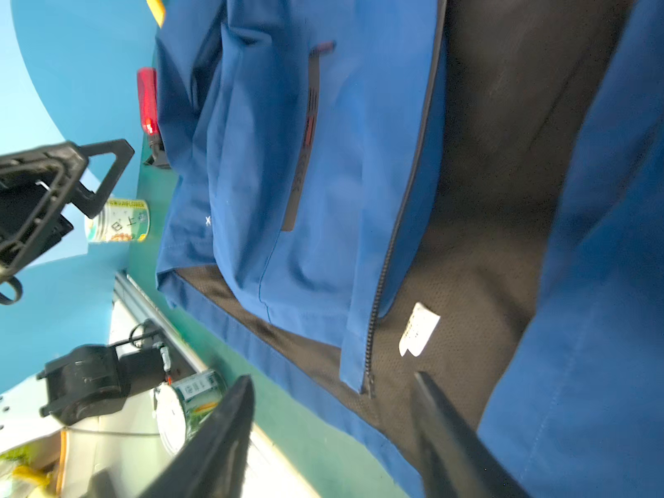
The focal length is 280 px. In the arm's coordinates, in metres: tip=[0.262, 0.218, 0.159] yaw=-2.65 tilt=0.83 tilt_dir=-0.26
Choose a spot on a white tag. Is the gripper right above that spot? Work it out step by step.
White tag: at (416, 330)
Where the gripper would land: (434, 319)
Error right in the picture ~ -0.013 m
Error up in the picture ~ -0.010 m
Picture right, in the arm's axes = (cos(yaw), sin(yaw)) = (cos(-2.65), sin(-2.65)) = (-0.882, -0.472)
Picture up, in the arm's axes = (-sin(yaw), cos(yaw)) = (0.472, -0.882)
Move = error right * picture right + error up * picture up = -0.013 * (-0.882, -0.472) + (-0.010) * (0.472, -0.882) = (0.007, 0.015) m
Goal = tip + move = (0.262, 0.218) + (0.007, 0.015) = (0.269, 0.233) m
Distance to move = sqrt(0.007**2 + 0.015**2) = 0.017 m
Lined up (within 0.02 m)? 0.017 < 0.02, so yes
